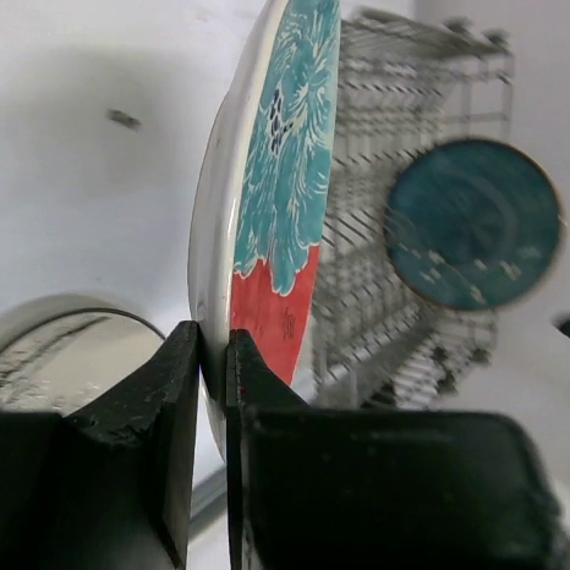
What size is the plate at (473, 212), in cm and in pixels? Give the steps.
True span ≈ 20.4 cm
Edge pixels: (384, 224), (562, 224)
Span in the image = 562 − 384 = 178 px
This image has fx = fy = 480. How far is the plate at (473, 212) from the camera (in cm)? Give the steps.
Distance = focal length × true span / span in the image = 480 × 20.4 / 178 = 55.0 cm
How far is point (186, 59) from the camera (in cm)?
44.8
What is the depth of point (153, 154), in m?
0.435
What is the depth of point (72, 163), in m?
0.382
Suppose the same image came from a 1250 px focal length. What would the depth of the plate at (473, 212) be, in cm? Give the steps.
Distance = focal length × true span / span in the image = 1250 × 20.4 / 178 = 143.3 cm
